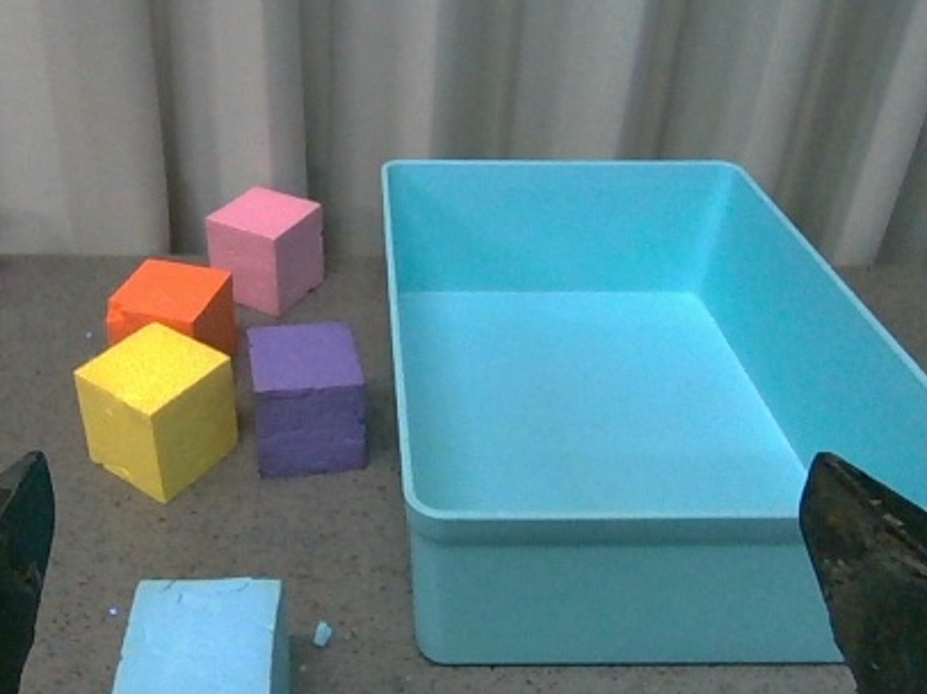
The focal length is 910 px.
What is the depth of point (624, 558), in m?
0.337
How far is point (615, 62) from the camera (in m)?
0.643
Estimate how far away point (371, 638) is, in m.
0.403
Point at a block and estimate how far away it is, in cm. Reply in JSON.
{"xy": [158, 398], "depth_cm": 45.1}
